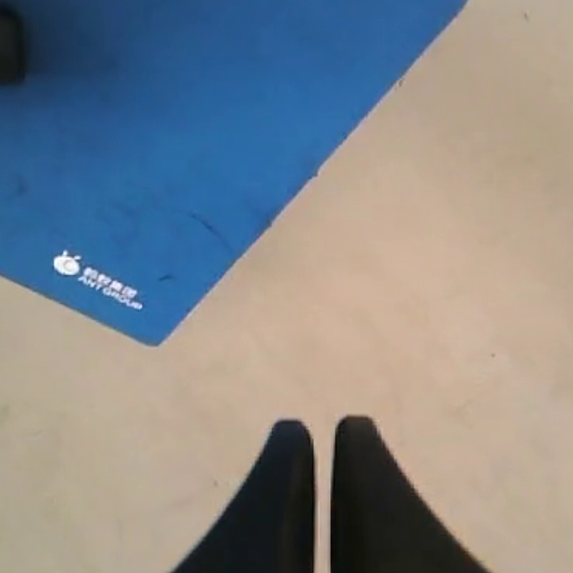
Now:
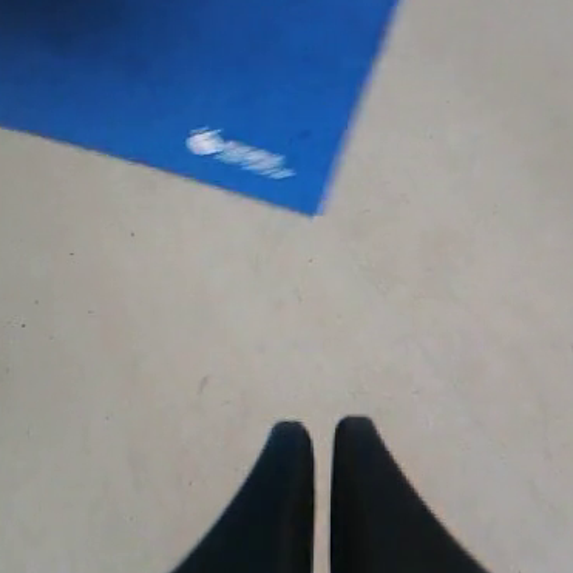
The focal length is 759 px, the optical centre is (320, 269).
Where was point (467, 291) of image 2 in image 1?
[294, 243]
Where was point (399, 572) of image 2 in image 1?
on the gripper
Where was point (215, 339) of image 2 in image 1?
[9, 347]
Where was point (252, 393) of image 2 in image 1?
[55, 408]
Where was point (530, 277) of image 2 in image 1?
[366, 215]
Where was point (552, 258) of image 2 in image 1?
[390, 188]
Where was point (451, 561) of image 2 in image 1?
on the gripper
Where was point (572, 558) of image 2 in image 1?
hidden
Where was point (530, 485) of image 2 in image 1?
hidden
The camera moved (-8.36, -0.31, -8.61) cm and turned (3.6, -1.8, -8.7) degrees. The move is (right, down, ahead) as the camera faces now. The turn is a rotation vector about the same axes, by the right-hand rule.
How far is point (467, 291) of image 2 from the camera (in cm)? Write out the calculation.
In image 1: (294, 243)
Lens distortion: small
Without the rotation = (294, 243) rotated by (-3.6, 1.8, 8.7) degrees = (318, 289)
Disparity in x = 318 − 467 = -149 px
Pixels from centre = 318 − 320 = -2 px
Depth = (focal length × move right − pixels from centre × move ahead) ÷ disparity = (759 × (-8.36) − (-2) × (-8.61)) ÷ (-149) = (-6345.24 − 17.22) ÷ (-149) = -6362.46 ÷ (-149) = 42.7 cm
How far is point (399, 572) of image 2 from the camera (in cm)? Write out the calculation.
In image 1: it moves with the camera, so can't triangulate
Depth ≈ 7.6 cm
